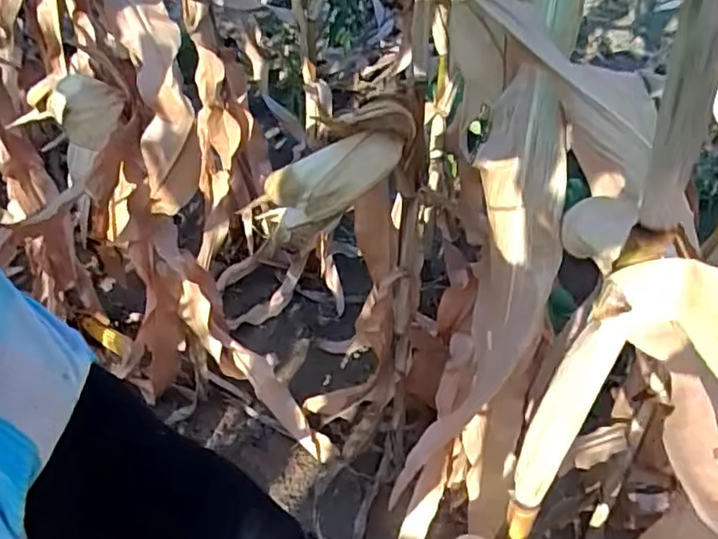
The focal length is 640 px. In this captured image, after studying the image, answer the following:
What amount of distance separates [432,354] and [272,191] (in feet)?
1.874

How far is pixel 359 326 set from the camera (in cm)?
182.4

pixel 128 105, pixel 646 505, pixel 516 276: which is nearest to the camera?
pixel 516 276

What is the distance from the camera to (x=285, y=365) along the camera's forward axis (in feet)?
5.482

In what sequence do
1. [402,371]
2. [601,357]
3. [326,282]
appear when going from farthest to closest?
[326,282] > [402,371] > [601,357]

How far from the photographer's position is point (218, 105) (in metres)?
1.630

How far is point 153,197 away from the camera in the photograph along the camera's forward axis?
105.6cm

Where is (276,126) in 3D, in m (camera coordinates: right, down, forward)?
(-0.291, -0.502, 2.251)

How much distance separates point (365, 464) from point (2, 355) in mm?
1352

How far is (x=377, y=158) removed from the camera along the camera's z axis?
86.3cm

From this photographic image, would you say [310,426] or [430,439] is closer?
[430,439]

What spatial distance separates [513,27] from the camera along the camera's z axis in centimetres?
71.7

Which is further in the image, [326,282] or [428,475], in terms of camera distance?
[326,282]

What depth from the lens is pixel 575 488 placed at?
1379 millimetres

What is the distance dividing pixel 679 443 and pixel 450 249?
1322mm

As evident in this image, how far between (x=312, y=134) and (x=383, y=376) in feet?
2.392

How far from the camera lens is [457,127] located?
5.071 ft

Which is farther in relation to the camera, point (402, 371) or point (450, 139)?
point (450, 139)

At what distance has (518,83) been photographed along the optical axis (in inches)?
29.83

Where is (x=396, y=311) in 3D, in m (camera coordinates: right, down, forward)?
(0.066, 0.074, 1.145)

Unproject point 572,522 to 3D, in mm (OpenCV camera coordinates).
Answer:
(452, 538, 1387)

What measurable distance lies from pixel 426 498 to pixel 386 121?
2.311 ft

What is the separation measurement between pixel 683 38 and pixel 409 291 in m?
0.914
